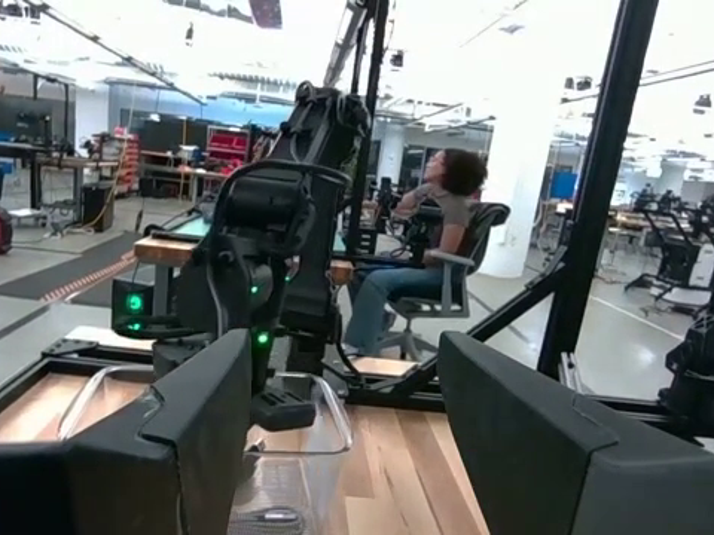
### what depth is the spot at <73, 91> at
a. 2196 cm b. 1067 cm c. 519 cm
c

### what depth is the spot at <79, 106> at
a. 523 cm b. 316 cm c. 191 cm
a

### what depth is the spot at <524, 149> at
a. 158 cm b. 235 cm c. 521 cm d. 350 cm
c

